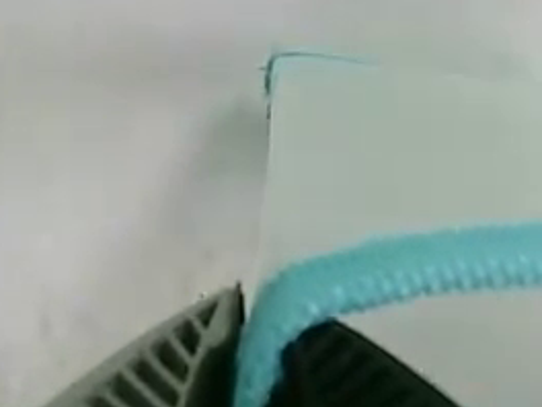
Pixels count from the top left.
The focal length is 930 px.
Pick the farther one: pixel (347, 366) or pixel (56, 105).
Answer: pixel (56, 105)
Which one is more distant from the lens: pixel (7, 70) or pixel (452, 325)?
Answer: pixel (7, 70)
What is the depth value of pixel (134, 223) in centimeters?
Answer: 29.8 centimetres
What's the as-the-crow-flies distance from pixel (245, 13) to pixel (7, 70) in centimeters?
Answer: 7.7 centimetres
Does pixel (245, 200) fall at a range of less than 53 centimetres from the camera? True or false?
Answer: true
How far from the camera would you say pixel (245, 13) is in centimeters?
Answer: 29.6 centimetres
